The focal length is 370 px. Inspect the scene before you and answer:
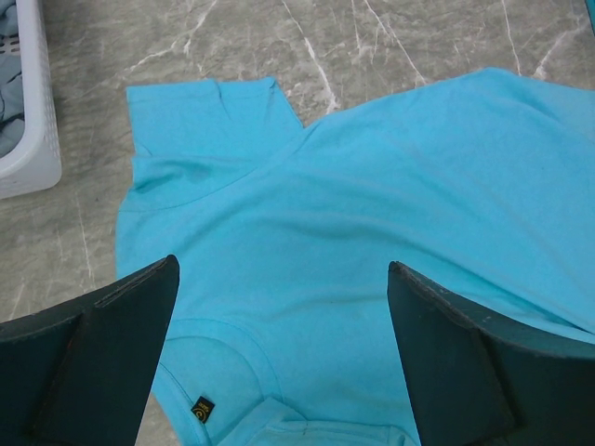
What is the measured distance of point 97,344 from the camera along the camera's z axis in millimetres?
90

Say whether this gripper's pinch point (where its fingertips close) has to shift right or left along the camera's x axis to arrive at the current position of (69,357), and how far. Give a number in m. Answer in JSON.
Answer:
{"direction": "left", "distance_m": 0.044}

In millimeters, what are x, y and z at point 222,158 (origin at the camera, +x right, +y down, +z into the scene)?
(-77, -70, 381)

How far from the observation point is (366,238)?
364mm

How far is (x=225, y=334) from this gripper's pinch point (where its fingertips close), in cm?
20.7

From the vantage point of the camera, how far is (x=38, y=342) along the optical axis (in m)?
0.070

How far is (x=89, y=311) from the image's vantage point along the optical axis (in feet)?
0.293

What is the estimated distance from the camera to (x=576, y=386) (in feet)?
0.163

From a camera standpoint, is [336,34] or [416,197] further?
[336,34]

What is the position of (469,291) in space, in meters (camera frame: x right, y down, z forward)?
(0.171, 0.065, 0.356)

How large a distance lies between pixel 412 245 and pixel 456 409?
29.2 centimetres

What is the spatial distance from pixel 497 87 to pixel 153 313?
1.521ft

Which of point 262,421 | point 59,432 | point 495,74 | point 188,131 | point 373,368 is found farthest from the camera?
point 495,74

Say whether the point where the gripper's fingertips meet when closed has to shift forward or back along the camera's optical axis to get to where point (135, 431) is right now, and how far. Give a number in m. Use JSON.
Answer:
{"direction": "back", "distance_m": 0.037}

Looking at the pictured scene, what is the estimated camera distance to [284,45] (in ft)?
1.408

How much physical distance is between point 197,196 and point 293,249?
0.362 ft

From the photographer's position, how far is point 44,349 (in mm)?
71

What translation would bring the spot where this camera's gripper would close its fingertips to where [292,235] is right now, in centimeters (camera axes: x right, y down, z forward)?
(0.2, -0.8, 21.2)

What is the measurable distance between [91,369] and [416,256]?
1.057ft

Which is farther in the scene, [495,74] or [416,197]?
[495,74]

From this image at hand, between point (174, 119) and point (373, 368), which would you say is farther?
point (174, 119)

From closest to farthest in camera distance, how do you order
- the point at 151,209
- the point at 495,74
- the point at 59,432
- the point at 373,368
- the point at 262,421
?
the point at 59,432 < the point at 262,421 < the point at 373,368 < the point at 151,209 < the point at 495,74

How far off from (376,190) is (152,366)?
30.0 centimetres

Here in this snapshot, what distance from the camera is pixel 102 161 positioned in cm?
37.3

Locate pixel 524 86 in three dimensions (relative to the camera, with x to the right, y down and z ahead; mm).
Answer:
(275, -167, 433)

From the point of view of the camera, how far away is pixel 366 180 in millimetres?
383

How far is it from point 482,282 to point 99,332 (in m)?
0.358
